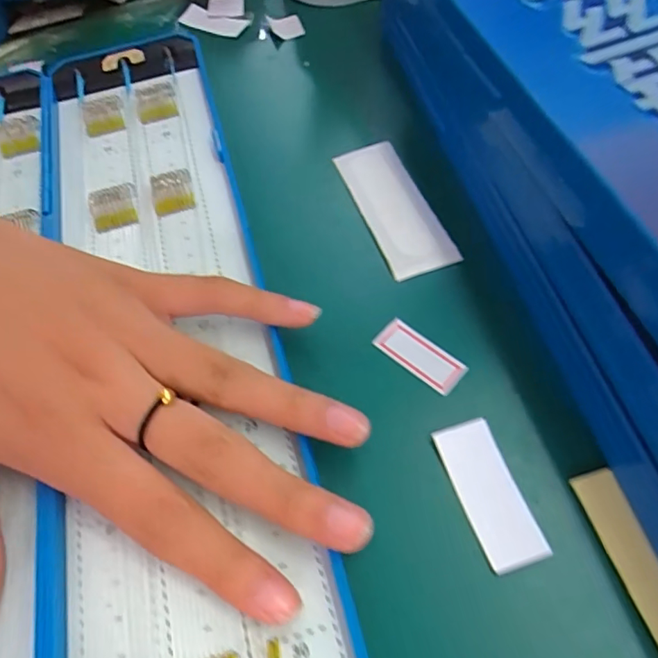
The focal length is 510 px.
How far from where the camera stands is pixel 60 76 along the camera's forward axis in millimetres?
296

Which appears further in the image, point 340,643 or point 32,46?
point 32,46

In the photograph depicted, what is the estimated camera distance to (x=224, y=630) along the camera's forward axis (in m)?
0.149

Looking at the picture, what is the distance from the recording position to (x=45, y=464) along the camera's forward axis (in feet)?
0.526

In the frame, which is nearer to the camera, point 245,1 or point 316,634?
point 316,634

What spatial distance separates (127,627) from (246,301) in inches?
4.35

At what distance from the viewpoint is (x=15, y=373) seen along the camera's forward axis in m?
0.159

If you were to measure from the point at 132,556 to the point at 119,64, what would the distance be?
273 mm

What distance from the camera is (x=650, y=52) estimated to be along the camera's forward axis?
0.164 m

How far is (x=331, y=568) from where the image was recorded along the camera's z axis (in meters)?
0.149

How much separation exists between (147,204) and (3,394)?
0.381 ft

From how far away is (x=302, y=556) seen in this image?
15.7cm

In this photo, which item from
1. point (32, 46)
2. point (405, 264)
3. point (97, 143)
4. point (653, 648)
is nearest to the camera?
point (653, 648)

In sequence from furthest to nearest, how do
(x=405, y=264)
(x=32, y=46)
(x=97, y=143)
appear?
(x=32, y=46) → (x=97, y=143) → (x=405, y=264)

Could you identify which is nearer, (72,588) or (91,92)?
(72,588)

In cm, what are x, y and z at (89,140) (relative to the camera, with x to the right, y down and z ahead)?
(-12.9, -10.1, 27.2)

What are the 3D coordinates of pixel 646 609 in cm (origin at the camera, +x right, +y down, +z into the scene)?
(9.2, 8.1, 14.6)

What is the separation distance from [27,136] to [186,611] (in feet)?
0.847

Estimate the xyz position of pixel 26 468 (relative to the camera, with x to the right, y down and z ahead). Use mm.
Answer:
(-97, 45, 162)

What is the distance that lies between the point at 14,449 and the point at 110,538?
0.137 ft

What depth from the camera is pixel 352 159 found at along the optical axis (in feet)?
0.835

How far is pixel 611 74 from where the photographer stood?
15.9 centimetres

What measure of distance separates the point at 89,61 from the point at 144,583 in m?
0.293
